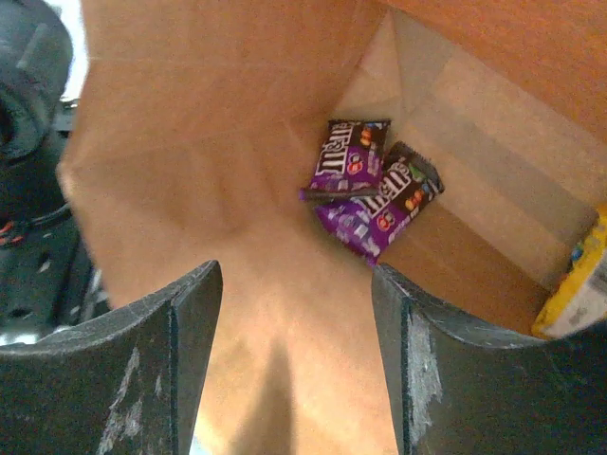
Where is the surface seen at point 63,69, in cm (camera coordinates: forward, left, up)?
(20.2, 13.6, 8.5)

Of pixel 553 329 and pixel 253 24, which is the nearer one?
pixel 253 24

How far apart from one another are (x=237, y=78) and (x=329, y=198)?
0.363ft

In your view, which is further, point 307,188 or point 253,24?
point 307,188

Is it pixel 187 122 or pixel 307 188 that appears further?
pixel 307 188

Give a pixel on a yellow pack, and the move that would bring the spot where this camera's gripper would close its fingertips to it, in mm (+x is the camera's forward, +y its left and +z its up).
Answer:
[579,294], offset (115, -196, -33)

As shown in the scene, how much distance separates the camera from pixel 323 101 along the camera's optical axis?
12.93 inches

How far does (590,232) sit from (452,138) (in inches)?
4.85

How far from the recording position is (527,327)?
28.3cm

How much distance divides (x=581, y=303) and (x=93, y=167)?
1.058 ft

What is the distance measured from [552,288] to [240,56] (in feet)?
0.966

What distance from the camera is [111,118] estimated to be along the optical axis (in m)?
0.163

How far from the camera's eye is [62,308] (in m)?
0.232

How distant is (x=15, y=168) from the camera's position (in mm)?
205

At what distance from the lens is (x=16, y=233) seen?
0.783 feet

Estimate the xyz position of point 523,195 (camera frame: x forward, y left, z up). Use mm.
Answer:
(296, -170, 23)

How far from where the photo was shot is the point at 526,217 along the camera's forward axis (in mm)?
299

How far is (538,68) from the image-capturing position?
0.756ft
